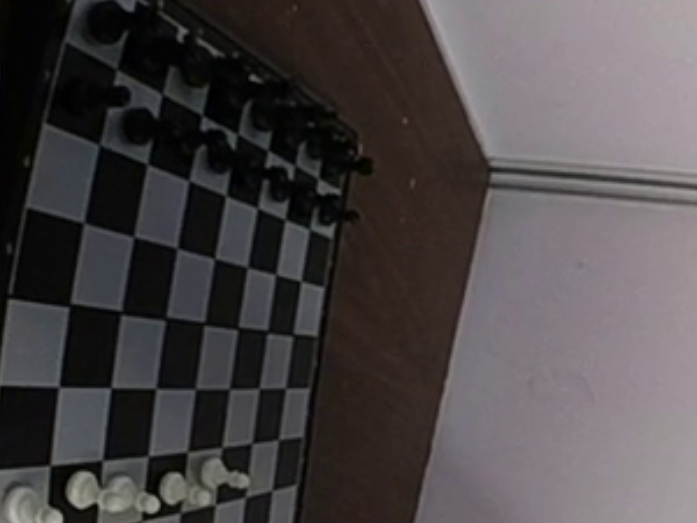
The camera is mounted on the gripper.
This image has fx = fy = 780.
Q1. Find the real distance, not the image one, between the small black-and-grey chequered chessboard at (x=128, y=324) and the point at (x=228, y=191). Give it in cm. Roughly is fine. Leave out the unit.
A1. 9

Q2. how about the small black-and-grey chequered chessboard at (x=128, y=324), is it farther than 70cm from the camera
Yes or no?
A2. No

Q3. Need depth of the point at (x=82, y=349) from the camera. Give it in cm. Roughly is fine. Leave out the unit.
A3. 31

